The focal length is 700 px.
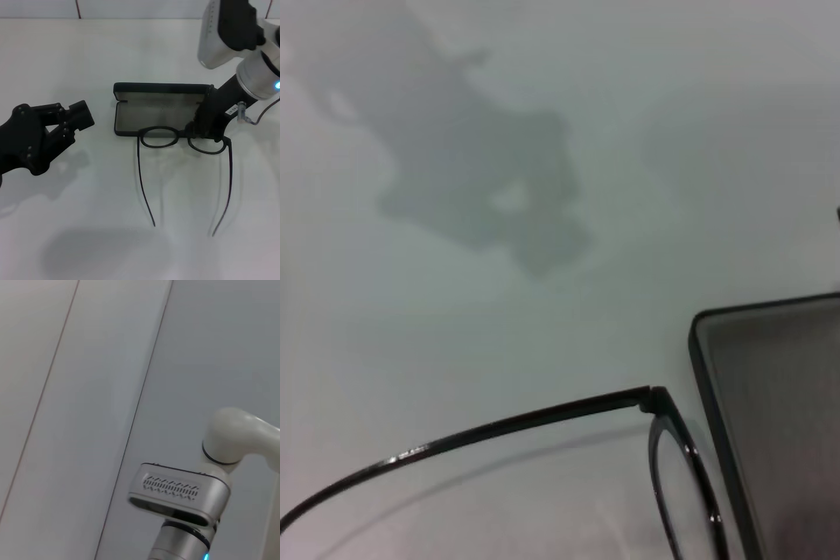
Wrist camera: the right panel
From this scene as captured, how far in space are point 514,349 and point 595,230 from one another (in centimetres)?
6.7

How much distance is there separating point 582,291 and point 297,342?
117 millimetres

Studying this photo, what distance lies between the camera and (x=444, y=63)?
1.189ft

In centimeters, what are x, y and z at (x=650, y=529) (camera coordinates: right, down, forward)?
(3.2, 8.7, 24.9)

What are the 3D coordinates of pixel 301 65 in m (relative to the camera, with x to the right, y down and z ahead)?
(-0.131, -0.109, 0.364)

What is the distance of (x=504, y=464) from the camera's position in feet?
0.84

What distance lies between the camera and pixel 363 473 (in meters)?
0.26

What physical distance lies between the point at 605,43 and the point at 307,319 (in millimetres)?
202

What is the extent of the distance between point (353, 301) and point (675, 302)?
0.440 ft

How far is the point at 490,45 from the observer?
0.37m

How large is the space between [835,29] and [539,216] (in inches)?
7.38

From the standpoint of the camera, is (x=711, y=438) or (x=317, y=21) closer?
(x=711, y=438)

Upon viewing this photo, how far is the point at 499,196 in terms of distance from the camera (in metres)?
0.32

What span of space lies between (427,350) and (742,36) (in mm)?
227

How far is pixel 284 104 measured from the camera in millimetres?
351

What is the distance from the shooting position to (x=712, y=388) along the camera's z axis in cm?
26.8

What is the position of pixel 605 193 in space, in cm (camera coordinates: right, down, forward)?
(2.0, -4.0, 32.1)

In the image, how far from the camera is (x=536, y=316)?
0.29 metres

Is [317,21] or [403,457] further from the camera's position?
[317,21]

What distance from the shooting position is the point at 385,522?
9.80 inches
